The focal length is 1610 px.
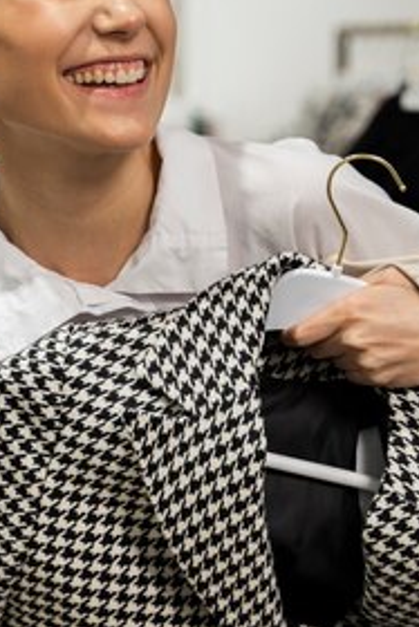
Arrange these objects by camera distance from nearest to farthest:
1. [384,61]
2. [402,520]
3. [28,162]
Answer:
1. [402,520]
2. [28,162]
3. [384,61]

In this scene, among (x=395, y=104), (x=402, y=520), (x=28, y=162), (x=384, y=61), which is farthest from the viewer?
(x=384, y=61)

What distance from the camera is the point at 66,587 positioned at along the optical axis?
3.90 feet

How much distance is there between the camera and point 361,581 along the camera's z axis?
3.86 feet

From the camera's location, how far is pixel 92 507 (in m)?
1.17

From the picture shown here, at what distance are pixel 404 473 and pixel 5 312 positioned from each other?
38 cm

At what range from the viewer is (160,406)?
112 centimetres

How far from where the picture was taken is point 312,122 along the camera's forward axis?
338 cm

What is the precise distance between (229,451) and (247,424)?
0.08 feet

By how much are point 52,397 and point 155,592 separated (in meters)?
0.17

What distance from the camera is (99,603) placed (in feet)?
3.90

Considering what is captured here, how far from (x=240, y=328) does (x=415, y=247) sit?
0.30 m

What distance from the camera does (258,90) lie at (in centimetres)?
413

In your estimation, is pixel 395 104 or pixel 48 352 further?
pixel 395 104

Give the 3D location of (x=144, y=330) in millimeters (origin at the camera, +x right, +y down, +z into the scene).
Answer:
(-48, 12, 1188)

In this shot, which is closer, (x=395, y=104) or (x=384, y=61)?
(x=395, y=104)

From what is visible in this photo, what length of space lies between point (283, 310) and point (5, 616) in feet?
1.05

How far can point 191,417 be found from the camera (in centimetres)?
113

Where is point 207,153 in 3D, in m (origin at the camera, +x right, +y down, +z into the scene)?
(0.00, -0.14, 1.42)

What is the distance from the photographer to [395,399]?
117 centimetres

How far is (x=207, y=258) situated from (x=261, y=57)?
9.18 feet

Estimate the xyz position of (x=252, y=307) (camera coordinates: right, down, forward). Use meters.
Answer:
(0.03, 0.00, 1.19)
